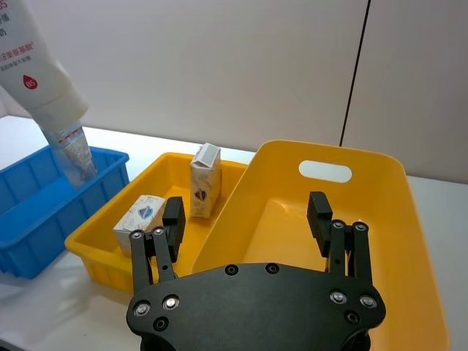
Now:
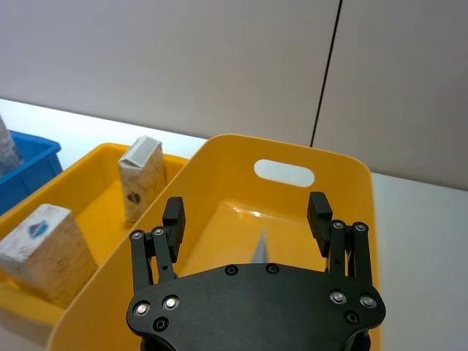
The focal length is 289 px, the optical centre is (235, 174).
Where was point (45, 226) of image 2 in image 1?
[150, 210]
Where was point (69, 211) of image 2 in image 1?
[164, 200]
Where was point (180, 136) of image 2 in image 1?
[220, 148]
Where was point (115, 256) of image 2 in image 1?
[215, 227]
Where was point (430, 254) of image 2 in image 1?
[455, 237]
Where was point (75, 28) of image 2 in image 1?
[134, 59]
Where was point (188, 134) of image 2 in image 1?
[227, 146]
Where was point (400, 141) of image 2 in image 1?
[419, 144]
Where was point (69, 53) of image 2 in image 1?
[126, 80]
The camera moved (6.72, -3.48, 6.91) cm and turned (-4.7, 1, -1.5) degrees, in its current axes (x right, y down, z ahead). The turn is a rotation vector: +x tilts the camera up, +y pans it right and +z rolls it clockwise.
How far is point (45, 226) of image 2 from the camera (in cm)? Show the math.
Match in image 1: (150, 210)
Lens distortion: small
Corrected for the turn = (150, 210) rotated by (4.7, -1, 1.5) degrees = (144, 184)
Shift in x = 144 − 45 = 99 px
Pixels from centre = 144 − 235 = -91 px
Depth = (focal length × move right − pixels from centre × move ahead) ÷ shift = (289 × 6.72 − (-91) × 6.91) ÷ 99 = (1942.08 − (-628.81)) ÷ 99 = 2570.89 ÷ 99 = 26.0 cm
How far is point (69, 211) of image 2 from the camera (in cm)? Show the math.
Match in image 1: (164, 200)
Lens distortion: small
Corrected for the turn = (164, 200) rotated by (4.7, -1, 1.5) degrees = (159, 174)
Shift in x = 159 − 69 = 90 px
Pixels from centre = 159 − 235 = -76 px
Depth = (focal length × move right − pixels from centre × move ahead) ÷ shift = (289 × 6.72 − (-76) × 6.91) ÷ 90 = (1942.08 − (-525.16)) ÷ 90 = 2467.24 ÷ 90 = 27.4 cm
